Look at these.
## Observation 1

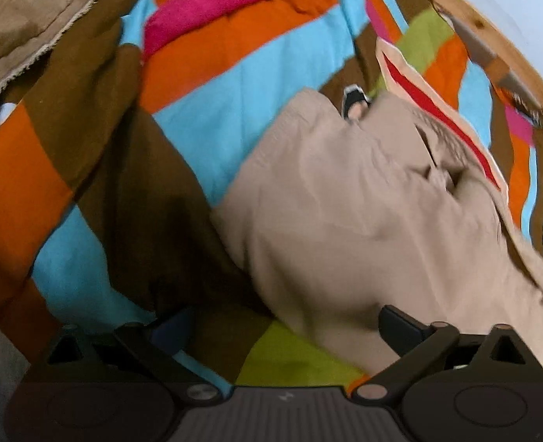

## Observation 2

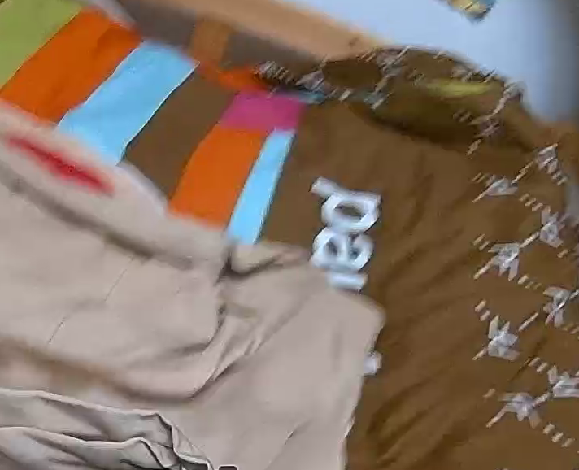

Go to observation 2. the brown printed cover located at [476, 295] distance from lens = 53.8 cm
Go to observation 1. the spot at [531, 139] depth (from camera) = 44.4 cm
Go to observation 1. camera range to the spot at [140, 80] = 12.9 cm
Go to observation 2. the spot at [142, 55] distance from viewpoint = 76.2 cm
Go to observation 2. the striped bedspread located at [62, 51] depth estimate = 68.9 cm
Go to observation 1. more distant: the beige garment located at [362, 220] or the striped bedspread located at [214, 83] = The beige garment
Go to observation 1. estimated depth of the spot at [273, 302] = 14.3 cm
